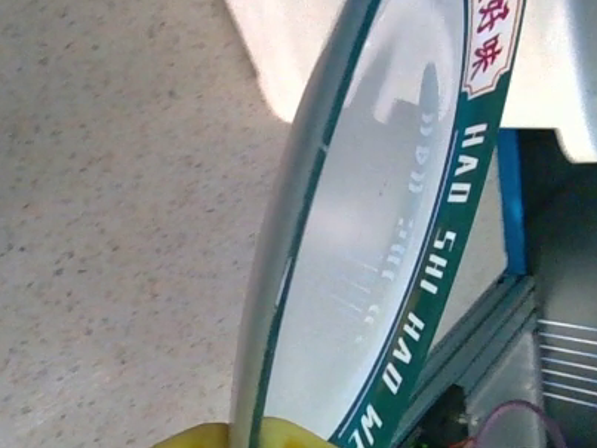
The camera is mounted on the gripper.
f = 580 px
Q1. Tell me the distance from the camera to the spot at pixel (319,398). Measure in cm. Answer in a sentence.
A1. The spot at pixel (319,398) has a depth from the camera of 17.2 cm.

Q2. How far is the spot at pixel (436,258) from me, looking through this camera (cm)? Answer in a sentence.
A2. From the lens, the spot at pixel (436,258) is about 22.1 cm away.

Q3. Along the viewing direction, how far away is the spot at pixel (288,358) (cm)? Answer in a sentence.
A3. The distance from the camera to the spot at pixel (288,358) is 14.7 cm.

